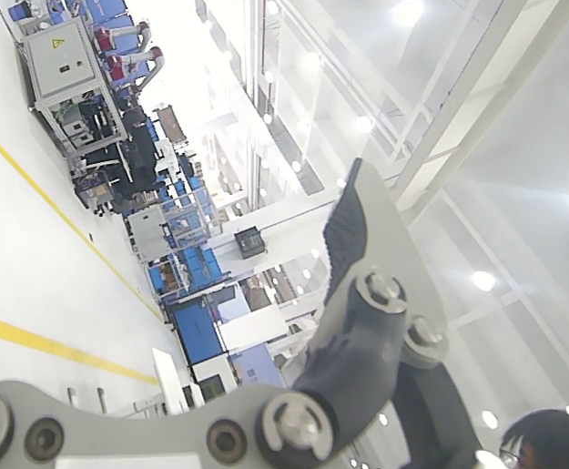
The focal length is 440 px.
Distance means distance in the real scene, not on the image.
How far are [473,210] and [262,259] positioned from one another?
3960 mm

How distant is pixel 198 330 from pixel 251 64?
5489 mm

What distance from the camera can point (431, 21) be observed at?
707.4cm

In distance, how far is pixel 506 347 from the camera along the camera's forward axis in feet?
33.47

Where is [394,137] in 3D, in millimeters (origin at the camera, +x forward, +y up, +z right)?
(8654, 1787, 1987)

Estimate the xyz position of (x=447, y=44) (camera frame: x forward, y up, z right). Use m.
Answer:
(7.139, 2.893, 2.503)

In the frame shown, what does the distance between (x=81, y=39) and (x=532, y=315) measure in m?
8.97

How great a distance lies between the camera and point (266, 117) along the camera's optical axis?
31.926 feet

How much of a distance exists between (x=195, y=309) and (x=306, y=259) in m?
2.92

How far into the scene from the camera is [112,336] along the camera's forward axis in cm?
462.9

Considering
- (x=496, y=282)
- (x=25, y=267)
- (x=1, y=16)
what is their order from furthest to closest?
(x=496, y=282) > (x=1, y=16) > (x=25, y=267)

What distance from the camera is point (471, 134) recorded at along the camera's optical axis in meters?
8.21

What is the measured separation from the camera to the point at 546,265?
885.8 cm

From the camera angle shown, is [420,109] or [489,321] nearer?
[420,109]

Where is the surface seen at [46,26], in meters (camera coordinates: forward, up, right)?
(4.594, 2.551, -2.874)

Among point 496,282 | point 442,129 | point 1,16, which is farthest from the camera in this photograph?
point 496,282

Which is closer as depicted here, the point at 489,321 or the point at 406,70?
the point at 406,70

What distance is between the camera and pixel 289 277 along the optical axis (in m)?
10.06

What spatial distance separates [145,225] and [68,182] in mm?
2459

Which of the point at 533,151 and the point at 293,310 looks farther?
the point at 293,310

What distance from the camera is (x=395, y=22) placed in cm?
744.7

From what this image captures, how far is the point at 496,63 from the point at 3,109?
6.38 meters

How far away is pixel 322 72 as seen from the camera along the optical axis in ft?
29.18
